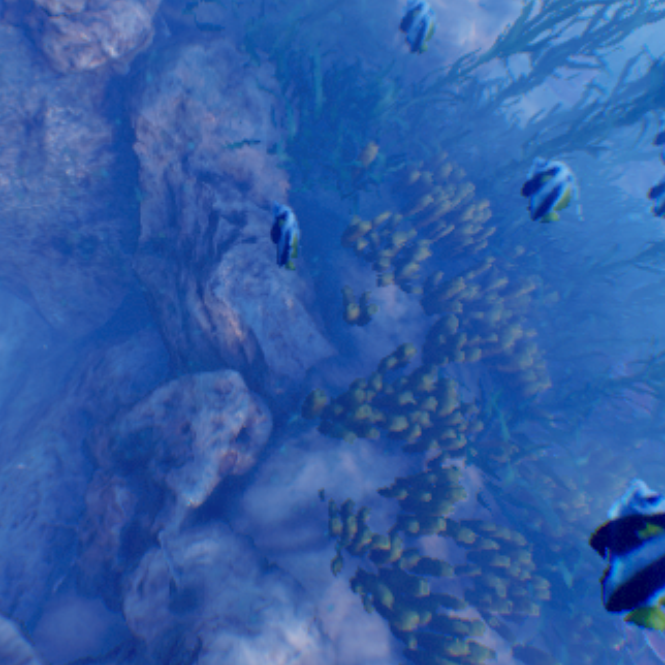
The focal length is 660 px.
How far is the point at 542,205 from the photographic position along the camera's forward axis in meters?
6.17

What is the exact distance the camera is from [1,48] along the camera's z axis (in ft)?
26.2

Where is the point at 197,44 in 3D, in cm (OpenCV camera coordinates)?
(-190, -408, 876)

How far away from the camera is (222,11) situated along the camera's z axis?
918 centimetres

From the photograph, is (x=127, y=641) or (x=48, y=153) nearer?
(x=127, y=641)

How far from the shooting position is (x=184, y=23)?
911 centimetres

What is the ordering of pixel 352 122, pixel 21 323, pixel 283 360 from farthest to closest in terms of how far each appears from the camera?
1. pixel 21 323
2. pixel 352 122
3. pixel 283 360

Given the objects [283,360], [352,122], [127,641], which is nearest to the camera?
[127,641]

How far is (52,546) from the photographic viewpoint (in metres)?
8.14

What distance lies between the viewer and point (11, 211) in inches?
357

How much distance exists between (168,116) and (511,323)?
5.25 metres

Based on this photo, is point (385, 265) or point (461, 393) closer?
point (385, 265)

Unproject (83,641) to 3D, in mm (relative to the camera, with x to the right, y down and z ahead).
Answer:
(-2722, 3310, 7232)

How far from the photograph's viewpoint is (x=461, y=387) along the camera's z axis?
30.2 feet

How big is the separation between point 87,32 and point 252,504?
19.6ft

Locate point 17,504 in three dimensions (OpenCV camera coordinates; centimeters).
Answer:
(-409, 224, 828)

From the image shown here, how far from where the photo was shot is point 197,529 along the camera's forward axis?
23.7ft

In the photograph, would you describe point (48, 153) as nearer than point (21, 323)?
Yes

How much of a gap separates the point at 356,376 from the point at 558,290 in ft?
16.3

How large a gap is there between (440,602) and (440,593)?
0.30ft

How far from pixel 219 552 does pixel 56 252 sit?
5213 millimetres

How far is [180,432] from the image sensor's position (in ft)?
24.6

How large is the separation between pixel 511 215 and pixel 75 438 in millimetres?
7213
